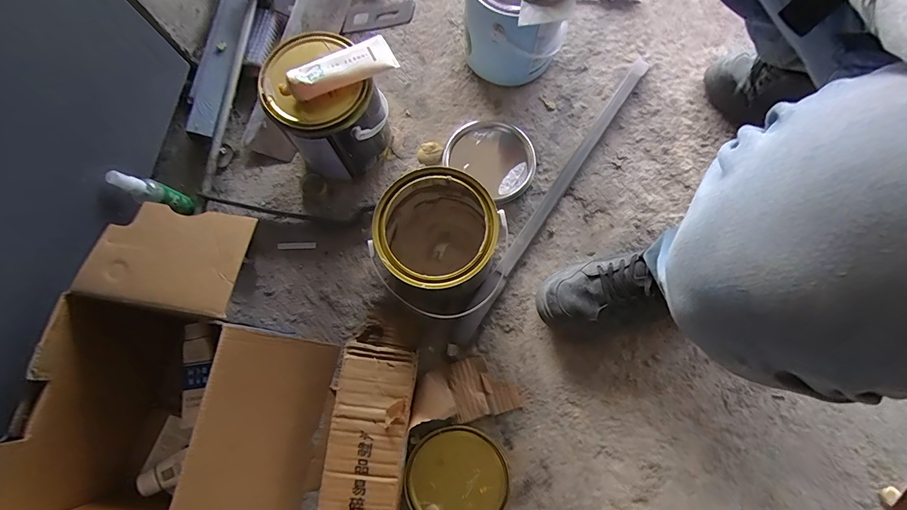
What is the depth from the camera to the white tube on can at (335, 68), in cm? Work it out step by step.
Edge pixels: (286, 90), (392, 51)
Real size parallel to the image plane ≈ 14.5 cm
Size in the image = √((392 - 286)² + (90 - 51)²) = 113 px
Focal length ≈ 400 px
Depth = focal length · real size / size in the image = 400 · 14.5 / 113 = 51.3 cm
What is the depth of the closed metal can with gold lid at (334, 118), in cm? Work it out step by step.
Edge pixels: (286, 40), (365, 174)
Real size parallel to the image plane ≈ 23.3 cm
Size in the image = √((365 - 286)² + (174 - 40)²) = 156 px
Depth = focal length · real size / size in the image = 400 · 23.3 / 156 = 59.7 cm
